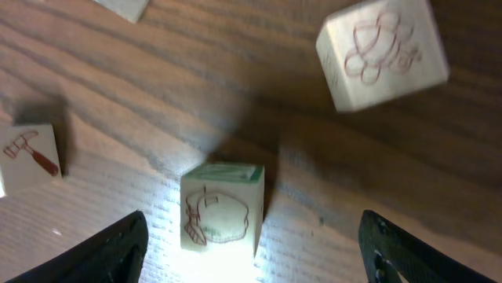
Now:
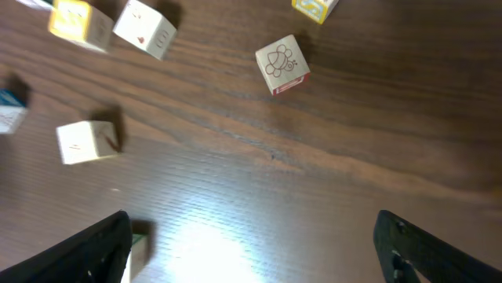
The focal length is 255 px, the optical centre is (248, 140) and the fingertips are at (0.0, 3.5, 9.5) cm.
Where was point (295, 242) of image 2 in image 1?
out of view
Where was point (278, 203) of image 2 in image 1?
out of view
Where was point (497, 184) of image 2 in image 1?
out of view
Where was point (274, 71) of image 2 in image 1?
[365, 70]
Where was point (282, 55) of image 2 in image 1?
[389, 35]
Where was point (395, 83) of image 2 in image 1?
out of view
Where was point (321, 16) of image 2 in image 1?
out of view
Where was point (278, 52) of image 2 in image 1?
[381, 27]
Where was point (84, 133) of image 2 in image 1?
out of view
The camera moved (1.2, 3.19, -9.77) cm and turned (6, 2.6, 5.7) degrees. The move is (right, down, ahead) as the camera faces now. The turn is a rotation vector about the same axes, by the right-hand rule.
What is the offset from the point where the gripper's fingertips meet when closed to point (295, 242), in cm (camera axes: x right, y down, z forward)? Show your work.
Same point in image 1: out of view, so can't triangulate
Estimated depth ≈ 21.1 cm
Right of the camera = (x - centre x) · depth / focal length = (295 - 248) · 21.1 / 255 = 3.9 cm
Down from the camera = (y - centre y) · depth / focal length = (242 - 140) · 21.1 / 255 = 8.4 cm
From the fingertips = (right, down, depth) - fingertips = (3.9, 8.4, 21.1) - (0.0, 3.5, 9.5) = (3.9, 4.9, 11.6) cm
Between the fingers? no
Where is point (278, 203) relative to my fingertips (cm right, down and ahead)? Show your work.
Same point in image 1: out of view, so can't triangulate
Estimated depth ≈ 21.1 cm
Right of the camera = (x - centre x) · depth / focal length = (278 - 248) · 21.1 / 255 = 2.5 cm
Down from the camera = (y - centre y) · depth / focal length = (203 - 140) · 21.1 / 255 = 5.2 cm
From the fingertips = (right, down, depth) - fingertips = (2.5, 5.2, 21.1) - (0.0, 3.5, 9.5) = (2.5, 1.7, 11.6) cm
Between the fingers? no
